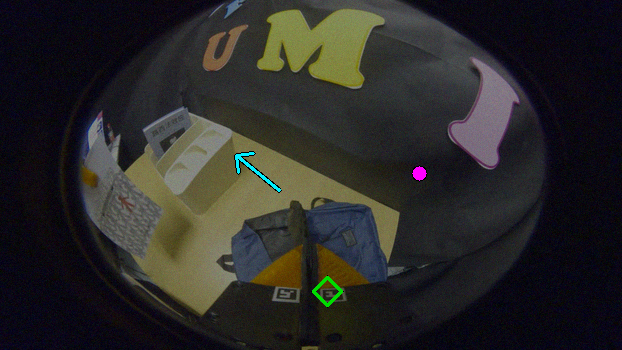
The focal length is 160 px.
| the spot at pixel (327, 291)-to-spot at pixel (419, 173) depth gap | 26.8 centimeters |
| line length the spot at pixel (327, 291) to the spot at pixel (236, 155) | 63.2 centimeters |
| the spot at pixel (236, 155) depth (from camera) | 58.2 centimeters |
